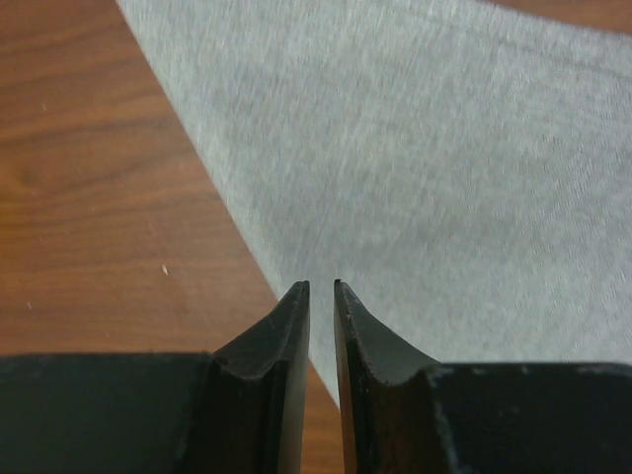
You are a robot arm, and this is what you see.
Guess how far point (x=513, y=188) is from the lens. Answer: 16.4 cm
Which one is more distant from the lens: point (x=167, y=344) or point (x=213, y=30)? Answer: point (x=167, y=344)
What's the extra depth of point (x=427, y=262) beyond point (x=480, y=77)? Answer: 2.8 cm
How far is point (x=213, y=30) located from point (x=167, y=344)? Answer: 17.5 cm
